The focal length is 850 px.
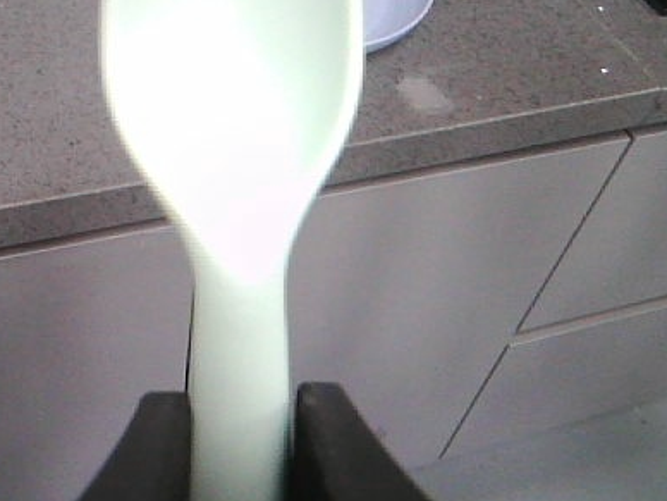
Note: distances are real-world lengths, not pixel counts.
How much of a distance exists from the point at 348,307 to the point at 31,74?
377mm

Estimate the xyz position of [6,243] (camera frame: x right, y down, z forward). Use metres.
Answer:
(-0.228, -0.004, 0.570)

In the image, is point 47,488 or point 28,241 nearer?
point 28,241

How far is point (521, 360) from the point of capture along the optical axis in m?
1.115

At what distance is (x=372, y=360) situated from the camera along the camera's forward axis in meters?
0.955

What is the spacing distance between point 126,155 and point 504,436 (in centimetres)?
90.9

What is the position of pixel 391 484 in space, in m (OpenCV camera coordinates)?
(0.006, 0.025, 0.091)

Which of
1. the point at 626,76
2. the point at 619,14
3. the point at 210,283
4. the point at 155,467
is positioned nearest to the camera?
the point at 155,467

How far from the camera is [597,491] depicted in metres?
1.469

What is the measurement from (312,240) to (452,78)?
0.176 meters

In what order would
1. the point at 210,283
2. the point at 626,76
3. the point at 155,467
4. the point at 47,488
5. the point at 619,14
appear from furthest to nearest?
the point at 47,488, the point at 619,14, the point at 626,76, the point at 210,283, the point at 155,467

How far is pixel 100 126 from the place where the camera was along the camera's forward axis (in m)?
0.603

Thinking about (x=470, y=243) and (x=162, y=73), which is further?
(x=470, y=243)

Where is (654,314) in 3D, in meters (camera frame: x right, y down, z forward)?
(0.409, 0.081, 1.150)

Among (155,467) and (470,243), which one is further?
(470,243)

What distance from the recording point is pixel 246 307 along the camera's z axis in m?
0.111

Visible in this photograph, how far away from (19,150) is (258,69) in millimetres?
501

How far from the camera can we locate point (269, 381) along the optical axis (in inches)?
4.29

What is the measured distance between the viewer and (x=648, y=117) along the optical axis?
30.15 inches

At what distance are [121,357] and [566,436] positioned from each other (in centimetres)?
99.8

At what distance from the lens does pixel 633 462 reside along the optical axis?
151.5 centimetres

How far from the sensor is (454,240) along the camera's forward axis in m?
0.813
